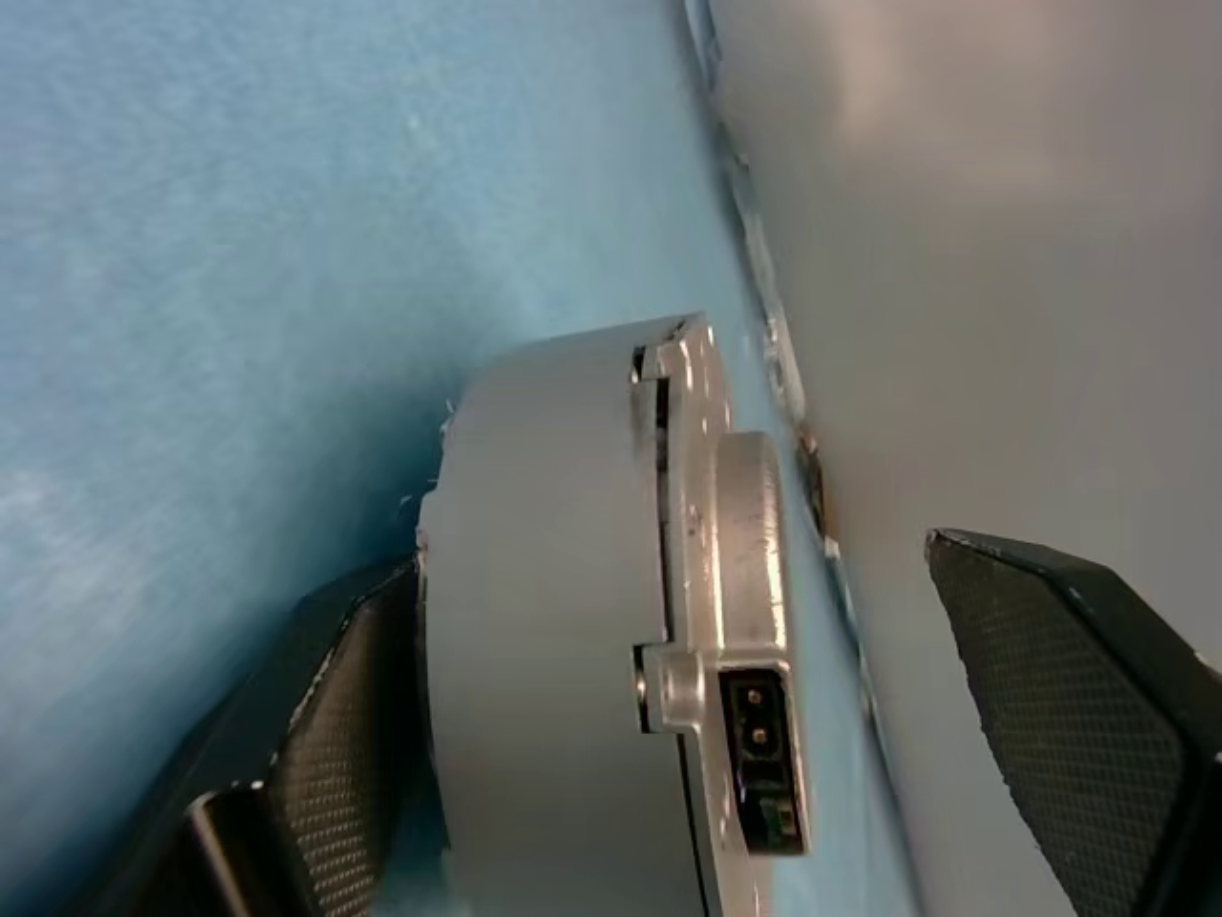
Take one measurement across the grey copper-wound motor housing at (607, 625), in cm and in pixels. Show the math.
True size ≈ 4.1 cm
Edge pixels: (425, 642), (789, 609)
Size in pixels = √((789 - 425)² + (642 - 609)²) = 365 px
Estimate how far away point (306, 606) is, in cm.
7.8
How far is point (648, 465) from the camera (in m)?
0.081
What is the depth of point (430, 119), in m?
0.164
